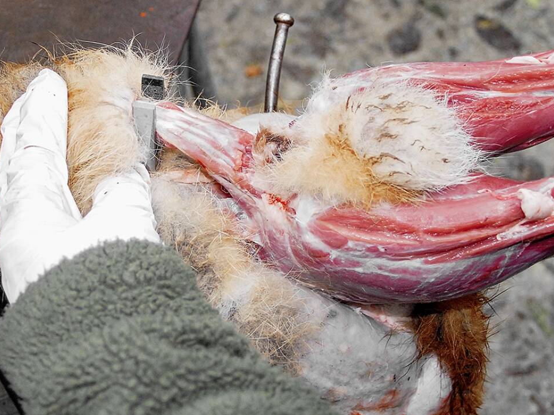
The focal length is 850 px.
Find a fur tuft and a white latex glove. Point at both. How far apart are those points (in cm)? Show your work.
Fur tuft: pixel (369, 146), depth: about 69.0 cm
White latex glove: pixel (49, 196), depth: about 68.5 cm
Difference in the image plane: about 26.1 cm
Depth difference = 69.0 - 68.5 = 0.5 cm
Straight-line distance = sqrt(difference in the image plane^2 + depth difference^2) = sqrt(26.1^2 + 0.5^2) = 26.1 cm
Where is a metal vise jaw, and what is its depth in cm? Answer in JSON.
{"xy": [149, 118], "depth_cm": 72.9}
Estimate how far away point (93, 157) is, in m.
0.721
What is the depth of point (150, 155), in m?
0.745
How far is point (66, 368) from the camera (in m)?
0.565
